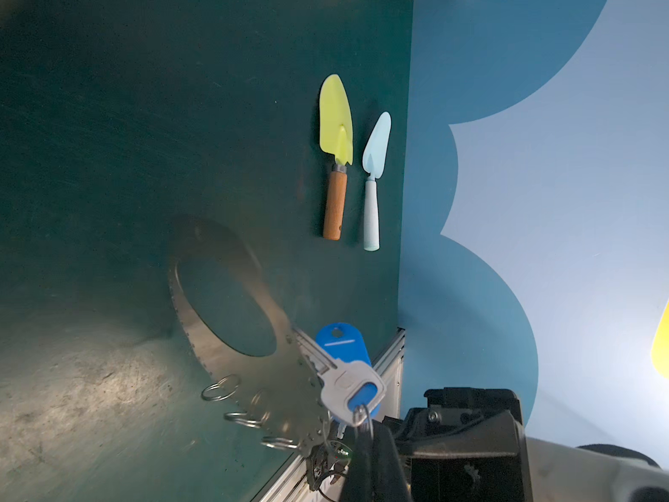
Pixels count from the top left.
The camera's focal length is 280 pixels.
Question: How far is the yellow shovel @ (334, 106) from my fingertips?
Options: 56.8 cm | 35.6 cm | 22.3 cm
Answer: 35.6 cm

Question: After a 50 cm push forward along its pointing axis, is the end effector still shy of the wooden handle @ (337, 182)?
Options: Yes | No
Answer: No

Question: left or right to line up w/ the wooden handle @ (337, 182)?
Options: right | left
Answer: left

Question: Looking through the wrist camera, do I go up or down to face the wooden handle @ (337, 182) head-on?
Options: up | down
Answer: up

